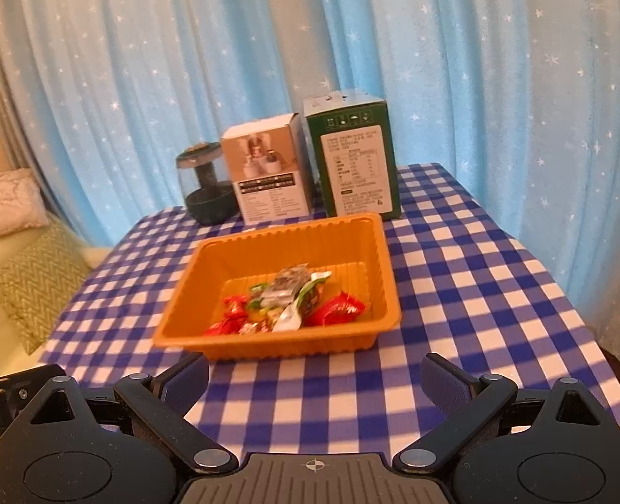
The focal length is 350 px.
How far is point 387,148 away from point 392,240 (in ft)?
0.484

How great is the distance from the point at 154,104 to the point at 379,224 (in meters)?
0.867

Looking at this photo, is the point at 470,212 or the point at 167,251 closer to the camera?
the point at 470,212

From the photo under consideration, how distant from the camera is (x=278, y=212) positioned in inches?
27.02

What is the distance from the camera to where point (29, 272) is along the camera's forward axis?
3.349 feet

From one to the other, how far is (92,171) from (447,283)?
134.9 centimetres

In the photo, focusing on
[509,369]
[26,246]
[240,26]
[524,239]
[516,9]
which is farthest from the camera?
[26,246]

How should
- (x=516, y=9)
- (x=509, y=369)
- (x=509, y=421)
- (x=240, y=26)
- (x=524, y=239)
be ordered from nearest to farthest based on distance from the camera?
(x=509, y=421) → (x=509, y=369) → (x=516, y=9) → (x=240, y=26) → (x=524, y=239)

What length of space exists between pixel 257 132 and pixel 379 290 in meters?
0.383

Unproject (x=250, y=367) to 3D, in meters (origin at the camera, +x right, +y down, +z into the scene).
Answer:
(-0.069, 0.133, 0.388)

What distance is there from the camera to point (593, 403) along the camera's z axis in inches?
2.35

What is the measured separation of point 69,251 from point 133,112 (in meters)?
0.641

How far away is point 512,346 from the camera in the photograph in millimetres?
326

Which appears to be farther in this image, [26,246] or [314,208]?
[26,246]

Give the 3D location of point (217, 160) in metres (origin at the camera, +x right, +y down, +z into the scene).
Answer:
(-0.195, -0.194, 0.710)

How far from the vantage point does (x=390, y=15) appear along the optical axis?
0.634 metres

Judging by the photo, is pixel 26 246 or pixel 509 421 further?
pixel 26 246

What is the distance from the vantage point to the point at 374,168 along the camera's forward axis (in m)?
0.550

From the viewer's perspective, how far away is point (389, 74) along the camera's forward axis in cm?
71.8

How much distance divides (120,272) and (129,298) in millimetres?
124

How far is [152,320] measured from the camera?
19.69 inches

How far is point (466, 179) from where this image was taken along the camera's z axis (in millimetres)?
856

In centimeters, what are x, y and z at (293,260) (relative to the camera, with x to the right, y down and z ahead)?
(-2.4, 1.2, 51.6)
